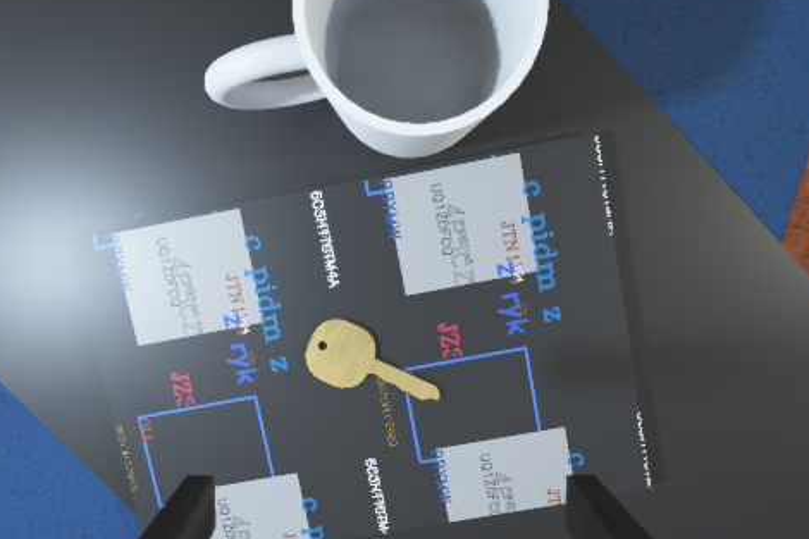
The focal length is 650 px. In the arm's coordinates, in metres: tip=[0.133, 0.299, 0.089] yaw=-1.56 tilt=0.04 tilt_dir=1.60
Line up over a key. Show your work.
Key: at (357, 360)
Where the gripper would land: (392, 371)
Error right in the picture ≈ -0.014 m
Error up in the picture ≈ 0.004 m
Picture right, in the arm's axes = (cos(yaw), sin(yaw)) = (cos(-1.56), sin(-1.56)) = (0.011, -1.000)
Picture up, in the arm's axes = (-sin(yaw), cos(yaw)) = (1.000, 0.011)
Move = error right × picture right + error up × picture up = -0.014 × (0.011, -1.000) + 0.004 × (1.000, 0.011) = (0.004, 0.014) m
Goal = tip + move = (0.133, 0.299) + (0.004, 0.014) = (0.137, 0.313) m
Length of the move = √(0.004² + 0.014²) = 0.015 m
Lined up before the move (within 0.02 m)? 0.015 < 0.02, so yes
